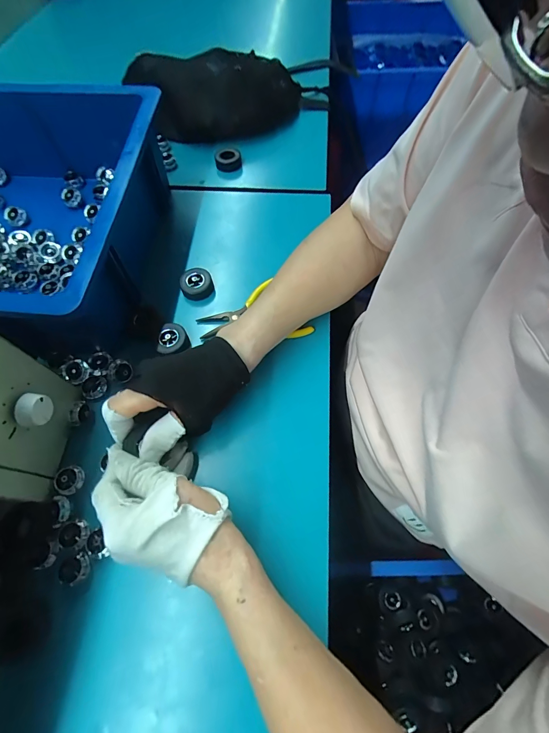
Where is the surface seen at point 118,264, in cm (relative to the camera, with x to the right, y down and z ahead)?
(-15.0, -9.8, 32.8)

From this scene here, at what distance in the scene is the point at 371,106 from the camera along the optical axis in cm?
97.3

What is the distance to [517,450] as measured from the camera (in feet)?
0.672

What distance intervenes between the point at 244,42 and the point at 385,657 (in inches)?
80.39

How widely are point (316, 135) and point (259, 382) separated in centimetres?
44.3

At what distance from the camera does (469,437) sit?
9.43 inches

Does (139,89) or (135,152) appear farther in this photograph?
(139,89)

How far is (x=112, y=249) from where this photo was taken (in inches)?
12.27

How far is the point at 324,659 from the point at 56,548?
0.223 metres

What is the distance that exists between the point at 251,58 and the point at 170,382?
1.814ft

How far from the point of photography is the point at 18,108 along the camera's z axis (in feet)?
1.421

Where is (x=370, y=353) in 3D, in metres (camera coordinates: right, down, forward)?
(0.103, -0.014, 0.366)

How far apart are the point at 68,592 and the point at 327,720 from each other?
213mm

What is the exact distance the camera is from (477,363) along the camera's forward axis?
235 mm

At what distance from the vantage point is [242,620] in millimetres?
217

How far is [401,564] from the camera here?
0.446m

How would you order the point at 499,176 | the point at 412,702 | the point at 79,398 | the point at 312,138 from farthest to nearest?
the point at 312,138 → the point at 412,702 → the point at 79,398 → the point at 499,176

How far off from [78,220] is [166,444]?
35.8 centimetres

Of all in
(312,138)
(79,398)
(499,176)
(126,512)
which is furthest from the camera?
(312,138)

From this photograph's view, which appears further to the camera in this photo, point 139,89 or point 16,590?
point 139,89

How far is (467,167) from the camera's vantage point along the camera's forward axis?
0.710 ft

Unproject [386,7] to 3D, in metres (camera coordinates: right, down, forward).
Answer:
(0.380, -1.214, 1.156)

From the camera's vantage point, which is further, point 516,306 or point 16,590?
point 16,590
